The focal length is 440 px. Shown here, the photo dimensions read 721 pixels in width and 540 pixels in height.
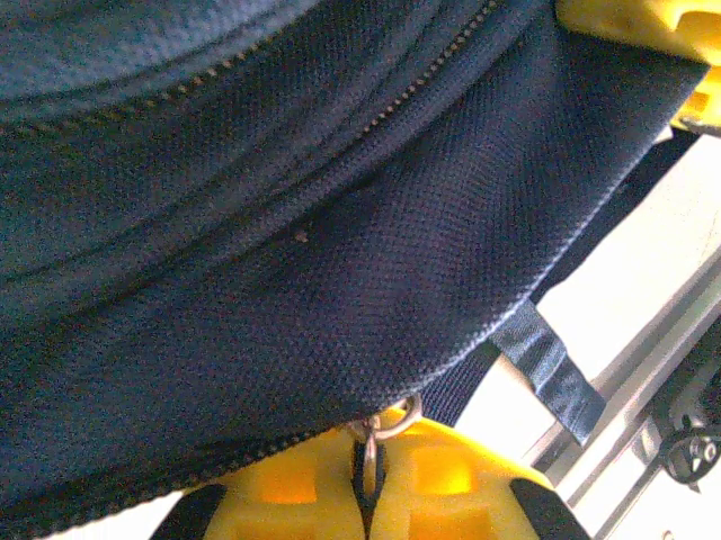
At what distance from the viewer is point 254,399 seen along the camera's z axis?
2.57 inches

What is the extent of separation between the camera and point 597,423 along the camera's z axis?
21.3cm

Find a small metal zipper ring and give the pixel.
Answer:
(394,419)

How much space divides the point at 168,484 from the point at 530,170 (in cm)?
7.6

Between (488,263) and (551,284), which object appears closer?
(488,263)

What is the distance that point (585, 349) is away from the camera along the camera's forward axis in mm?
207

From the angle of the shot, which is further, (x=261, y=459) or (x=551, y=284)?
(x=551, y=284)

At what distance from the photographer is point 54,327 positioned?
0.07 metres

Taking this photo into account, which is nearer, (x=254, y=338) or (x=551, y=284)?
(x=254, y=338)

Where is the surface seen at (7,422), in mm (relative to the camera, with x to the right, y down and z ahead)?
(-50, 22, 61)

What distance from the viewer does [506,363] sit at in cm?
18.6

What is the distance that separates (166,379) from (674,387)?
0.872 feet

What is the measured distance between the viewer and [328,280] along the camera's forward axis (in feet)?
0.23

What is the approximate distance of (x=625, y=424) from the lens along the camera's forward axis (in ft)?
0.73

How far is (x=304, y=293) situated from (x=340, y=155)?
23 millimetres

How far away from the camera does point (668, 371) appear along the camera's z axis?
23.7 centimetres

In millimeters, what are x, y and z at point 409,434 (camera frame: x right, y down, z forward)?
(8, 30, 78)

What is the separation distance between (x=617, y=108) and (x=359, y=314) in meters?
0.06
